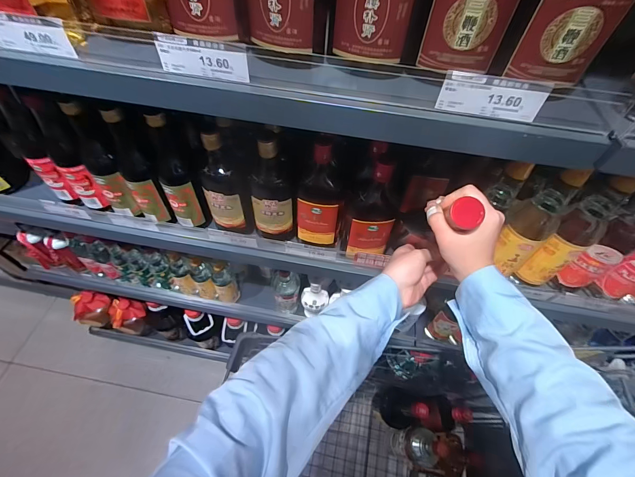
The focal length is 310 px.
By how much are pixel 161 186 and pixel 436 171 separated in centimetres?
50.5

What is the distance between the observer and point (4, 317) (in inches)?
53.62

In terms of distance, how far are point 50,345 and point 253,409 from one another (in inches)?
60.16

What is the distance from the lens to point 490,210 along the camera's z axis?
0.337 metres

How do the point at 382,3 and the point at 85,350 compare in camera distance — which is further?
the point at 85,350

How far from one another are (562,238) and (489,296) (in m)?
0.261

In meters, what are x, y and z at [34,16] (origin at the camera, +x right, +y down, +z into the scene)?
(-0.302, -0.236, 0.334)

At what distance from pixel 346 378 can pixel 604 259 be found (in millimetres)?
478

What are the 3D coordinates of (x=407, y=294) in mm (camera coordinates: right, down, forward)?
(116, 73, 405)

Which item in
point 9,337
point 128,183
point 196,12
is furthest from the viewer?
point 9,337

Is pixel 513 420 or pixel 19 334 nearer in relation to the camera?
pixel 513 420

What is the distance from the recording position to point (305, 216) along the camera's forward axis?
0.571 metres

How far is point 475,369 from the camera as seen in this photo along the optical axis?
368 millimetres

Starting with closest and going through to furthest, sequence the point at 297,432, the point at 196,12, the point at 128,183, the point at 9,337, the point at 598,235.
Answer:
the point at 297,432, the point at 196,12, the point at 598,235, the point at 128,183, the point at 9,337

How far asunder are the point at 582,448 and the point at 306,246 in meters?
0.444

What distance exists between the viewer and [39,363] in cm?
129.9

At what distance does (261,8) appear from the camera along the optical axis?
0.334 metres

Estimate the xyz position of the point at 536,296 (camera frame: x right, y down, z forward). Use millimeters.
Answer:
(404, 107, 576)

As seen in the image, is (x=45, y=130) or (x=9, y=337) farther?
(x=9, y=337)

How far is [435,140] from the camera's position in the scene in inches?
19.59

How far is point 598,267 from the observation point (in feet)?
1.709

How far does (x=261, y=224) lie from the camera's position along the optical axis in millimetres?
604

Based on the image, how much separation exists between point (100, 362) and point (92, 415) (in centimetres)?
20.5
